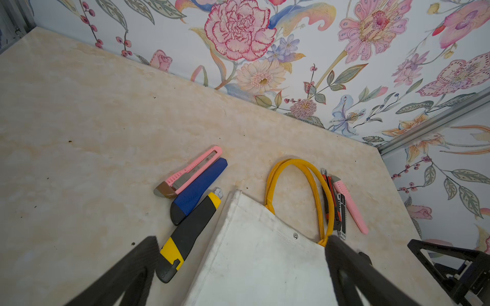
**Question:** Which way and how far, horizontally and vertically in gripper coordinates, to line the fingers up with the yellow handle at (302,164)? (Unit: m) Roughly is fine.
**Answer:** It's 0.16 m right and 0.15 m down.

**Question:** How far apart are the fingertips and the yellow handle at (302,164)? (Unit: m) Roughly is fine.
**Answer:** About 0.40 m straight-line.

